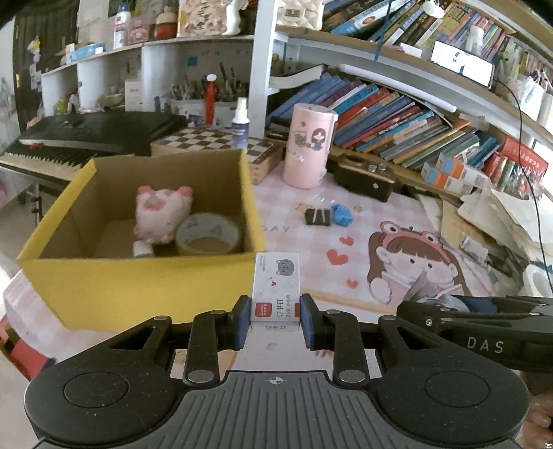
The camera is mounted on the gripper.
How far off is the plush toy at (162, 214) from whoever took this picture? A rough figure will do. 28 cm
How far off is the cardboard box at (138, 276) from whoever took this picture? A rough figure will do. 18 cm
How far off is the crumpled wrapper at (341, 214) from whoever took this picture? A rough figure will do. 42 cm
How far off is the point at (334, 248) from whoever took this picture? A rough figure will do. 39 cm
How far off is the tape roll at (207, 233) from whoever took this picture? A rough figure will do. 36 cm
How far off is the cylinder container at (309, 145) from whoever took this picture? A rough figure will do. 46 cm
